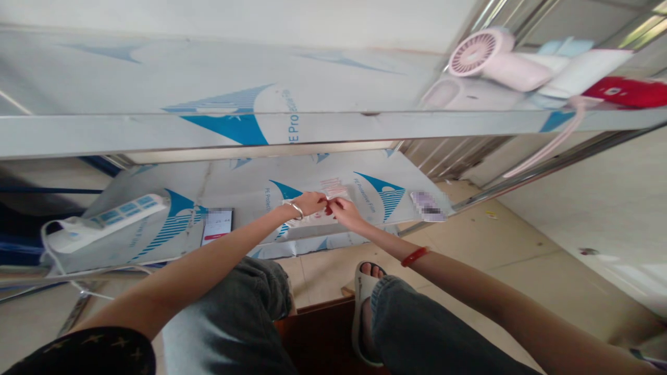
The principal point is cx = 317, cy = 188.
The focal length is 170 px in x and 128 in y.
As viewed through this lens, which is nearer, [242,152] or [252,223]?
[252,223]

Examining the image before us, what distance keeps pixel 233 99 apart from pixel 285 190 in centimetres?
50.5

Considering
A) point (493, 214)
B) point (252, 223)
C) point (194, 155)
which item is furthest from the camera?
point (493, 214)

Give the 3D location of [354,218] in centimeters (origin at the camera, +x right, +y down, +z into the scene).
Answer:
(7.7, 8.4, 35.0)

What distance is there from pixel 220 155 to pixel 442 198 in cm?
90.9

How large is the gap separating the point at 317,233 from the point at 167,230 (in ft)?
1.416

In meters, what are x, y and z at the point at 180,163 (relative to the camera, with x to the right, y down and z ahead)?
(-0.562, -0.139, 0.679)

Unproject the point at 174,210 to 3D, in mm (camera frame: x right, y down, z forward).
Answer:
(-450, 93, 522)

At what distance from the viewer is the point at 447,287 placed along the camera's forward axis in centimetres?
24.6

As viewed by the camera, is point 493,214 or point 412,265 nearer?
point 412,265

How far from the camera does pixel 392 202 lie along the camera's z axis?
0.598 metres

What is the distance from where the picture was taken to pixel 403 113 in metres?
0.141

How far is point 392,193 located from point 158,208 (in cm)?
78.0

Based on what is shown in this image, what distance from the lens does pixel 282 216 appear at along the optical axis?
11.63 inches

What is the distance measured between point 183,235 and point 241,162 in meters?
0.402

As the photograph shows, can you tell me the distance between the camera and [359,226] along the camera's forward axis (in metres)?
0.339

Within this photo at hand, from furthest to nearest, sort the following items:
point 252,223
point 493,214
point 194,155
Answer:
point 493,214 → point 194,155 → point 252,223

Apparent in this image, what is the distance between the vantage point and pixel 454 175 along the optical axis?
4.929 ft

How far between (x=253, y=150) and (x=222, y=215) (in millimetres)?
427

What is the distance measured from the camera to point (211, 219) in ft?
1.679

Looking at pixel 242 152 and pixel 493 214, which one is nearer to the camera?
pixel 242 152

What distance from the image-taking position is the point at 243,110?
0.118 meters

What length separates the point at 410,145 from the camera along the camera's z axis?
0.863 meters
